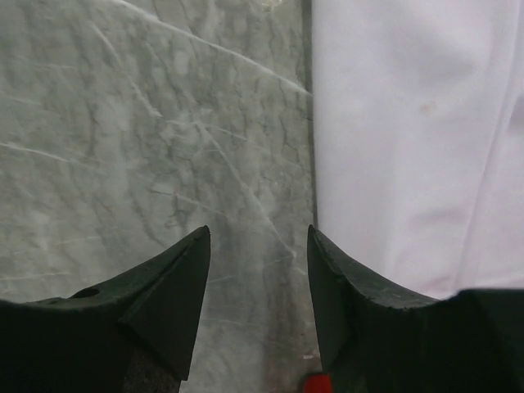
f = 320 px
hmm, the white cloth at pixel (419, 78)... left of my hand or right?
The answer is right.
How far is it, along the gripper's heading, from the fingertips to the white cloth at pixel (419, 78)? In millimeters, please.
That'd be 64 millimeters.
